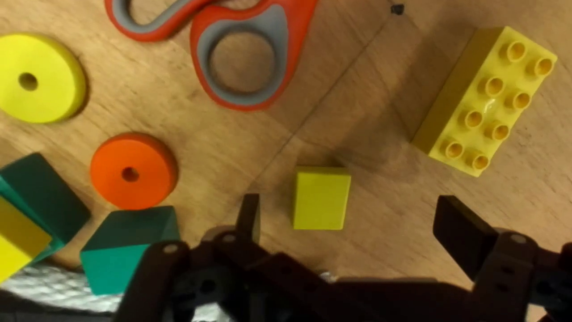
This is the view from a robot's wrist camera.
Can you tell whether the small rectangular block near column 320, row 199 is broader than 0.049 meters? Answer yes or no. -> No.
